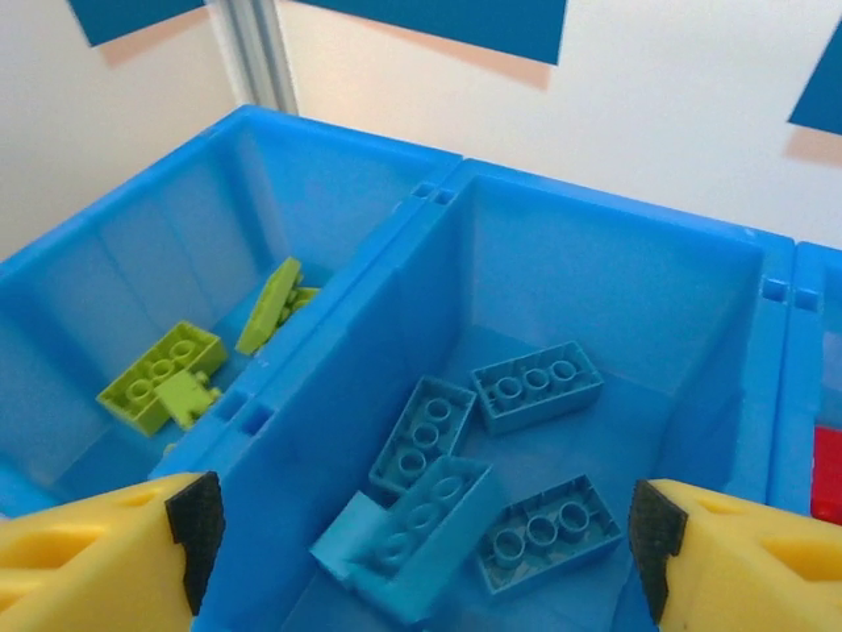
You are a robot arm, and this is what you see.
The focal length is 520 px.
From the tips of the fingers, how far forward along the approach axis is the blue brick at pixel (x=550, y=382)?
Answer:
16.1cm
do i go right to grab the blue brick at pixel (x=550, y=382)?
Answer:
yep
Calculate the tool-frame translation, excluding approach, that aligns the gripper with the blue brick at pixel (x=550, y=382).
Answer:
right by 6.7cm, then down by 8.2cm
